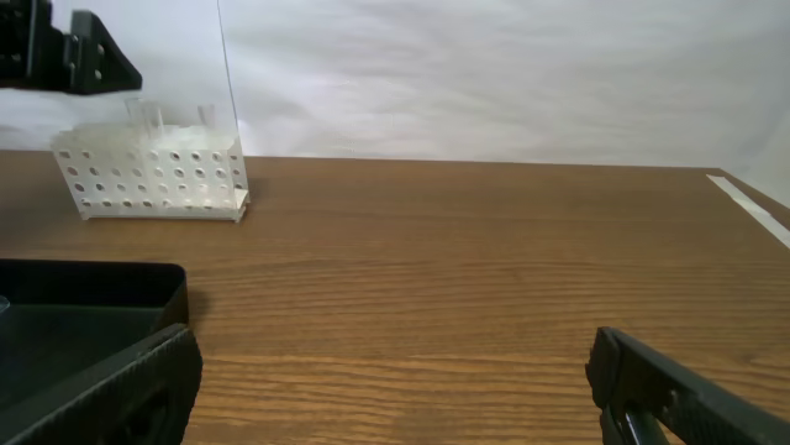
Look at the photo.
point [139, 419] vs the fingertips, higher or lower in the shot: lower
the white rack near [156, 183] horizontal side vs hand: left
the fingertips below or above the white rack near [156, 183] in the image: below
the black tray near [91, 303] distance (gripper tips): 0.346 metres
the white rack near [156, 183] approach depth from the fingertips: 0.308 metres
